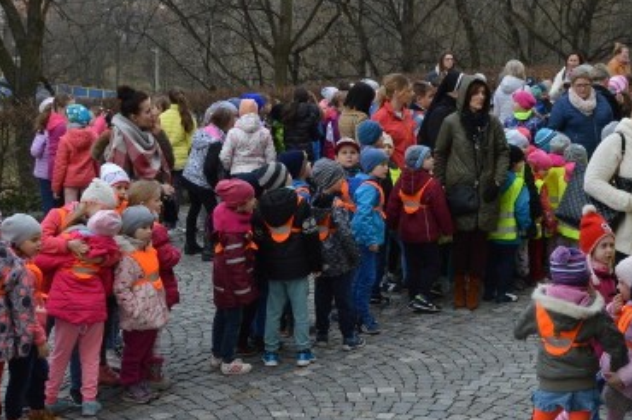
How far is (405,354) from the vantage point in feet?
28.4

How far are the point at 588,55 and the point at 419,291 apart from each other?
23.3m

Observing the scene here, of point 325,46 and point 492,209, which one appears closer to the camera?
point 492,209

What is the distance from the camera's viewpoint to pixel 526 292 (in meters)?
10.5

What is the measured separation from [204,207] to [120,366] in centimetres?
437

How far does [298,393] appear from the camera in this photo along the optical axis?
7804 mm

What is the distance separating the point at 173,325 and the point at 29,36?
1176cm

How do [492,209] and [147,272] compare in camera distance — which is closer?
[147,272]

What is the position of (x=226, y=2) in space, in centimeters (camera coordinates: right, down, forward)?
(-193, -450, 2447)

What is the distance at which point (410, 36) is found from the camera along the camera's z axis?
25.3 meters

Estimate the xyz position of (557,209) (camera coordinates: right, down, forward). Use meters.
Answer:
(2.19, -0.01, 10.13)

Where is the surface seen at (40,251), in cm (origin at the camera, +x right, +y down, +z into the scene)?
(-174, 26, 726)

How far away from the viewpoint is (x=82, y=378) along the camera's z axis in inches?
293

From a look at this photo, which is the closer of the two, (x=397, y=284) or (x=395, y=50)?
(x=397, y=284)

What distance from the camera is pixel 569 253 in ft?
18.4

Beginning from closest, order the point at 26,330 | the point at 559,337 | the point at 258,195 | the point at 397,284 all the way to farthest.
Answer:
the point at 559,337, the point at 26,330, the point at 258,195, the point at 397,284

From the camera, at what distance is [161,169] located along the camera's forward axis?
438 inches

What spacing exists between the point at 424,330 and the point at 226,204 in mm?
2258

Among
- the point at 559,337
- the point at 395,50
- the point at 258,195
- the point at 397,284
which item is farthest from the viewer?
the point at 395,50

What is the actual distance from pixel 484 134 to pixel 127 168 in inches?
134

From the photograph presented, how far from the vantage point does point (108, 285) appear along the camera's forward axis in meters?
7.52

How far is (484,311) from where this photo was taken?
9840 millimetres

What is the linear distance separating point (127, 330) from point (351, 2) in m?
18.0
